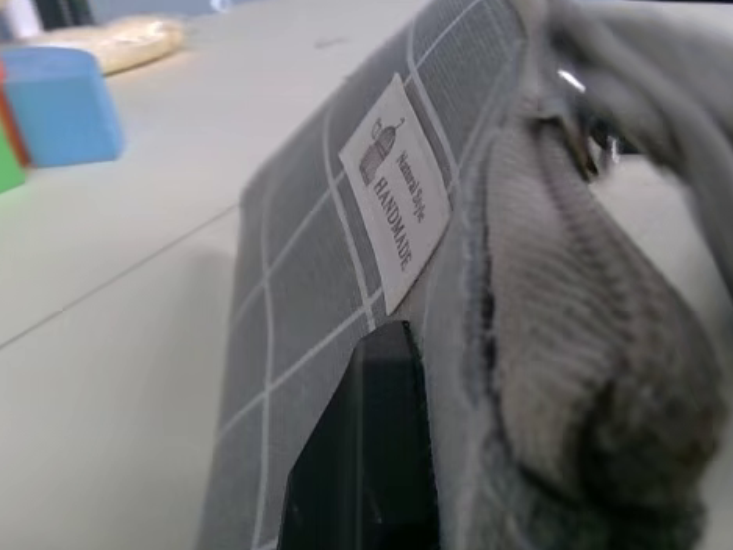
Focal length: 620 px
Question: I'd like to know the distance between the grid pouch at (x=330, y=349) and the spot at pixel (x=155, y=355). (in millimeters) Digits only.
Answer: 103

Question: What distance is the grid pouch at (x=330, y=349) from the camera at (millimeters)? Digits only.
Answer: 125

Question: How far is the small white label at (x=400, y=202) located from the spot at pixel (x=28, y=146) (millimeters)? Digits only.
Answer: 315

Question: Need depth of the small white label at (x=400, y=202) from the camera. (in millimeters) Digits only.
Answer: 122

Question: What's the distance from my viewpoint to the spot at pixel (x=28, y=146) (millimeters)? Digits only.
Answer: 356

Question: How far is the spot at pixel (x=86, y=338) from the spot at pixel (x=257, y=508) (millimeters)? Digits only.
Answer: 126

